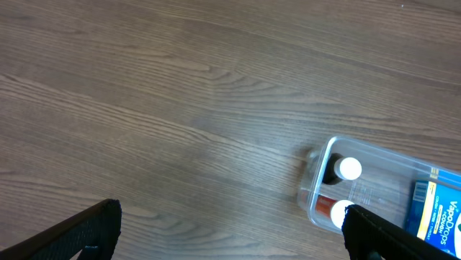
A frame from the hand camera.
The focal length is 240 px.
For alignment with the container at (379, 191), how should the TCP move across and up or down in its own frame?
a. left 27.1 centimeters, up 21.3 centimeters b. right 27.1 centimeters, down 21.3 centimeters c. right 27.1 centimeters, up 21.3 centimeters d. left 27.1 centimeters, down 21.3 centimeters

b

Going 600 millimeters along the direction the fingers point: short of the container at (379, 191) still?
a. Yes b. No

b

